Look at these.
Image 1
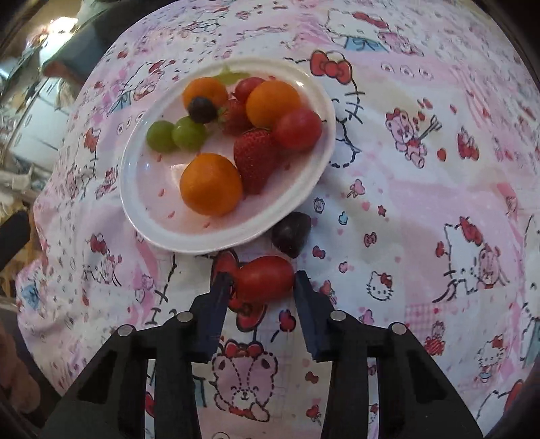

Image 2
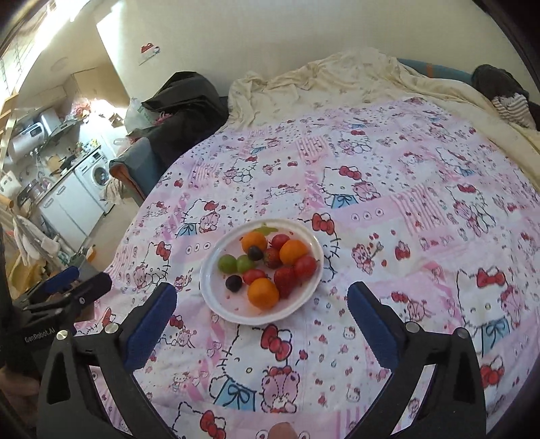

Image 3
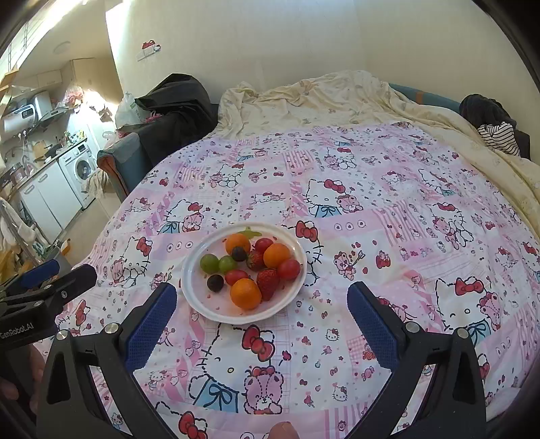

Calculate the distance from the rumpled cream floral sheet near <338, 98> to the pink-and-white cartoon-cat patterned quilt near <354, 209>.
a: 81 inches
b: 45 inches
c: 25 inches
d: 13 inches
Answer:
b: 45 inches
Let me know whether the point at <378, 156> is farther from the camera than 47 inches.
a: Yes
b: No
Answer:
b: No
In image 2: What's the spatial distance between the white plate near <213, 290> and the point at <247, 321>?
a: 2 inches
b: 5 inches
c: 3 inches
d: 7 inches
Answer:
c: 3 inches
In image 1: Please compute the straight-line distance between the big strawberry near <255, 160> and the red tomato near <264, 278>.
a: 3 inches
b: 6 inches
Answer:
a: 3 inches
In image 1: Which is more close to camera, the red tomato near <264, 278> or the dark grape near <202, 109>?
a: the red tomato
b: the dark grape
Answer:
a: the red tomato
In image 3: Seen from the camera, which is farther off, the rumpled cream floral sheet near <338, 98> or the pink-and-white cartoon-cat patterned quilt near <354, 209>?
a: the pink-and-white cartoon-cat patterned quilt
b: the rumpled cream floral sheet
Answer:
b: the rumpled cream floral sheet
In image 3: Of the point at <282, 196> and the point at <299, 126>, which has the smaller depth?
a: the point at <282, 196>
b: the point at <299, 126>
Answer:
a: the point at <282, 196>
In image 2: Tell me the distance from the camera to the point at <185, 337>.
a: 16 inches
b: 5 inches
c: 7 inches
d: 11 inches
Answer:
d: 11 inches
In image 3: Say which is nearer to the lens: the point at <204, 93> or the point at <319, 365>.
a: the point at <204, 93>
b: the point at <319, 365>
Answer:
b: the point at <319, 365>
